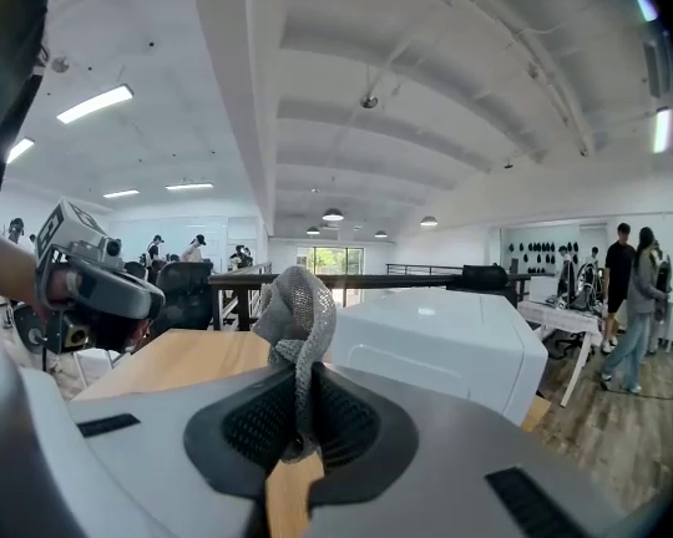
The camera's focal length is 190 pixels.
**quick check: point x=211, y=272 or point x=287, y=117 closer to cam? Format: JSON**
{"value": "point x=211, y=272"}

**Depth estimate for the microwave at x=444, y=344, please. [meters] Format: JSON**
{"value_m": 0.21}

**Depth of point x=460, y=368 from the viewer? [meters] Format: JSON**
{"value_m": 0.19}

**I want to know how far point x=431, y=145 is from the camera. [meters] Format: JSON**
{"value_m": 3.60}

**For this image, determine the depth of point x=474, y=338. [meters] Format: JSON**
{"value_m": 0.20}

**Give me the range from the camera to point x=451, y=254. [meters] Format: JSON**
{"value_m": 5.74}

